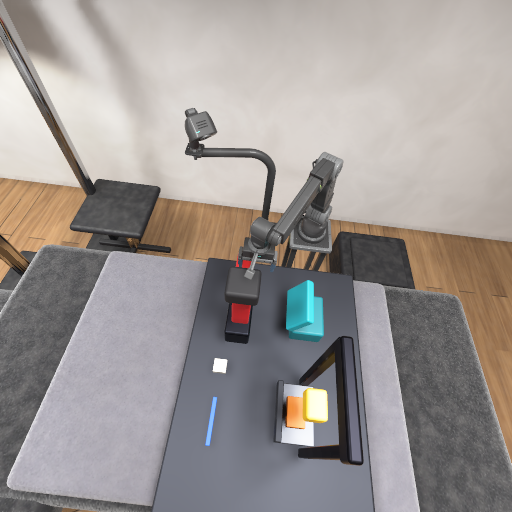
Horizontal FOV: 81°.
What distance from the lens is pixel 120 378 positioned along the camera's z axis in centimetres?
106.1

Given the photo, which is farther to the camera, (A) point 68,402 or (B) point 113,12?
(B) point 113,12

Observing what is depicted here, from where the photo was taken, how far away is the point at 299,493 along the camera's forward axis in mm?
888

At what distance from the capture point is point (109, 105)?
6.449 feet

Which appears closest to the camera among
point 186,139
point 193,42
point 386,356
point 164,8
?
point 386,356

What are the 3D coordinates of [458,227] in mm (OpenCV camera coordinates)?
(1750, -246, 2584)

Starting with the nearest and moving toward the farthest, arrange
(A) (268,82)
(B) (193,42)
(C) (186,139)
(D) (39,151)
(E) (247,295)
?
(E) (247,295) → (B) (193,42) → (A) (268,82) → (C) (186,139) → (D) (39,151)

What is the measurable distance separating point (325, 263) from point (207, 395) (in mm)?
1609

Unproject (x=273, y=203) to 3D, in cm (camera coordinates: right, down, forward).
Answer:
(15.0, -45.1, 256.5)

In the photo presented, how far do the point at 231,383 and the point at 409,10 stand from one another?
6.028 ft

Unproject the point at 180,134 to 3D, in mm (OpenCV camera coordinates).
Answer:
(-529, -851, 2094)

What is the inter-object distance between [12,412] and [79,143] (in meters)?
1.904

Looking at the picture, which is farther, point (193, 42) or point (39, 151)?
point (39, 151)

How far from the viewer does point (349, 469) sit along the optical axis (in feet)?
3.051

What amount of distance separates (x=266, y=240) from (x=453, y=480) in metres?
1.050

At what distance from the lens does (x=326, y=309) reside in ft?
4.023

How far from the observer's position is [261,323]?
3.844ft

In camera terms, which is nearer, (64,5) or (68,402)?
(68,402)

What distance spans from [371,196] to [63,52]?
2251mm

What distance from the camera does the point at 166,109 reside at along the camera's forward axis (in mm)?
1949

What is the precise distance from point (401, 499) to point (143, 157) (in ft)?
7.956

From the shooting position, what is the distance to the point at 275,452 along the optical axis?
3.084 ft

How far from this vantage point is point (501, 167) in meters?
2.059
